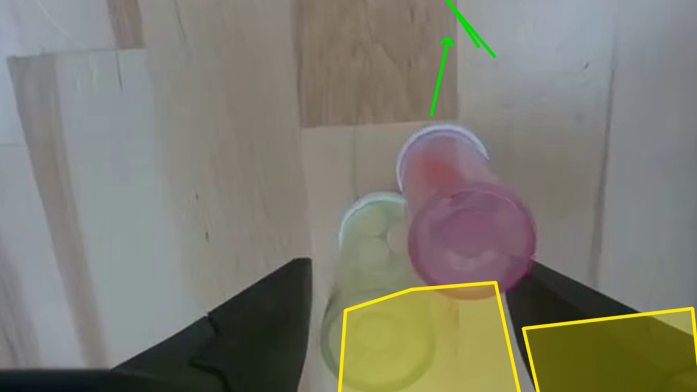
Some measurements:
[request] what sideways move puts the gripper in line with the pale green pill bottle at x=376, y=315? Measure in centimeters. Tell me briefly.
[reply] About 1 centimetre to the left, I think.
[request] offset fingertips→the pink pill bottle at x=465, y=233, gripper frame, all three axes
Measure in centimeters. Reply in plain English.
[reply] 1 centimetre to the right, 2 centimetres up and 2 centimetres back, relative to the hand.
